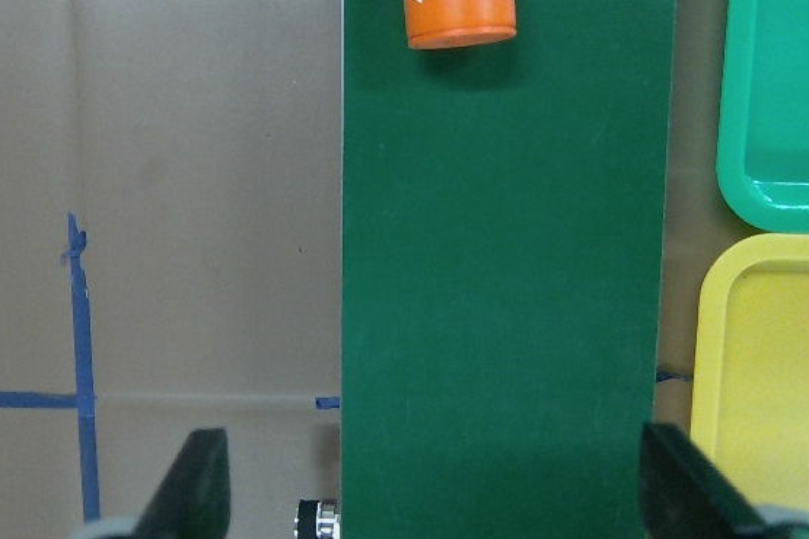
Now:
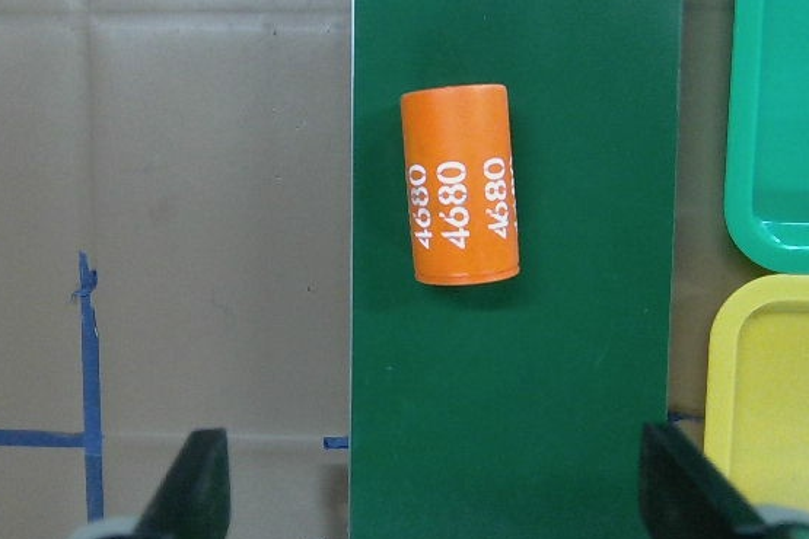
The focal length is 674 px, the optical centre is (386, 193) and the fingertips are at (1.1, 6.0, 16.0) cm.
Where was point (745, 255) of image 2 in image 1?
[736, 214]
